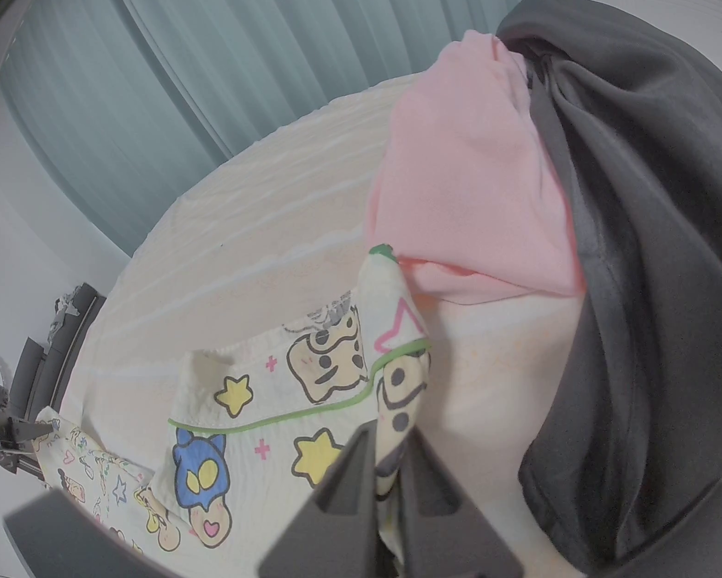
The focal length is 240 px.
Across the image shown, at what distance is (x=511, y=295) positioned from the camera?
0.08 meters

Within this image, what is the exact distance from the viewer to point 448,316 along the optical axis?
0.09 meters

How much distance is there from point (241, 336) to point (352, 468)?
0.11 meters

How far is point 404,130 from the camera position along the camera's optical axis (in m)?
0.10

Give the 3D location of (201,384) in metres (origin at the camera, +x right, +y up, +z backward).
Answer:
(-0.083, -0.047, -0.105)

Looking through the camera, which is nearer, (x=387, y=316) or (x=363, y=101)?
(x=387, y=316)

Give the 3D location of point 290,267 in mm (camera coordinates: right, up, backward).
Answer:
(-48, 15, -160)

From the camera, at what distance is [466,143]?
82mm

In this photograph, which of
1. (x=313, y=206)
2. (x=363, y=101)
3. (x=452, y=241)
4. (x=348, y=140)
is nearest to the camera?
(x=452, y=241)

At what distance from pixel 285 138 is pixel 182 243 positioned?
365 mm

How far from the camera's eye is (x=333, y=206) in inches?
7.43

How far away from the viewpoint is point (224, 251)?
237 millimetres

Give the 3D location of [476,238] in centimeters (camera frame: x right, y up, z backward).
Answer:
(4.2, 1.9, -8.0)

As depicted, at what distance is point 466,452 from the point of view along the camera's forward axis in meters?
0.06

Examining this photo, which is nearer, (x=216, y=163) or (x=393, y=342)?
(x=393, y=342)

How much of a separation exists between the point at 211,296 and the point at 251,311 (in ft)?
0.24

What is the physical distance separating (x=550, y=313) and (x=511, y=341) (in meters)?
0.02

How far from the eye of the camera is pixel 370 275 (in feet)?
0.26

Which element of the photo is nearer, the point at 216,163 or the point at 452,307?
the point at 452,307

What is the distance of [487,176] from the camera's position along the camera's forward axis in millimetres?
78

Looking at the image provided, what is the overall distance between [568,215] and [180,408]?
183 millimetres

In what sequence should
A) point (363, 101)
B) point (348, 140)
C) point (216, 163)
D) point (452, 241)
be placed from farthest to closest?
1. point (216, 163)
2. point (363, 101)
3. point (348, 140)
4. point (452, 241)

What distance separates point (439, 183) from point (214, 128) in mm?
1438
